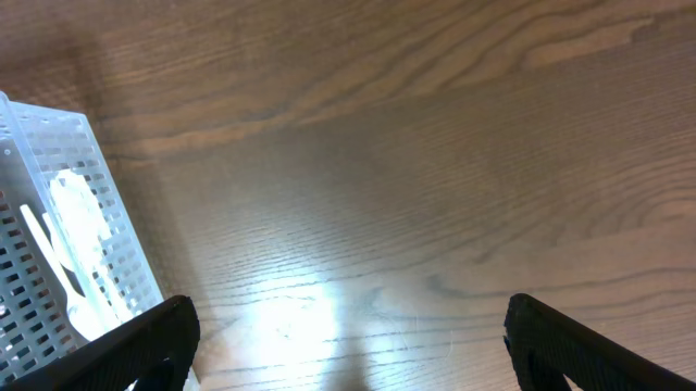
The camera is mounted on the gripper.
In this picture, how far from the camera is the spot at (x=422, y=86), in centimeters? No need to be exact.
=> It's roughly 33 centimeters from the lens.
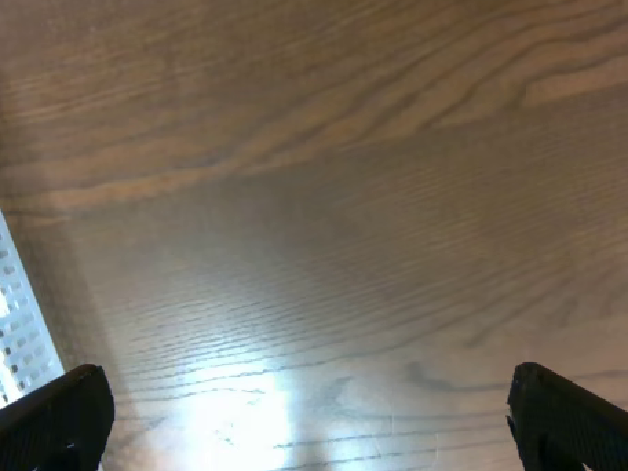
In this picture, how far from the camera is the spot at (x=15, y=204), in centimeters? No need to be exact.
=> It's roughly 35 centimeters from the lens.
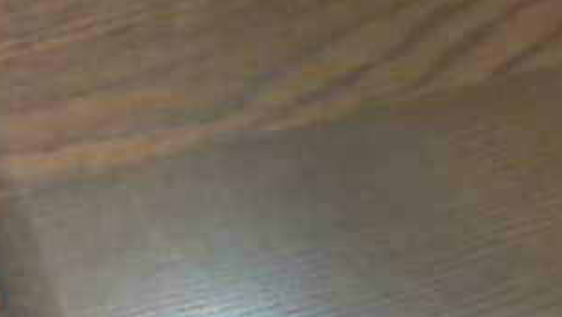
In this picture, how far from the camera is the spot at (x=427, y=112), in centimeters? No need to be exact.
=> It's roughly 34 centimeters from the lens.
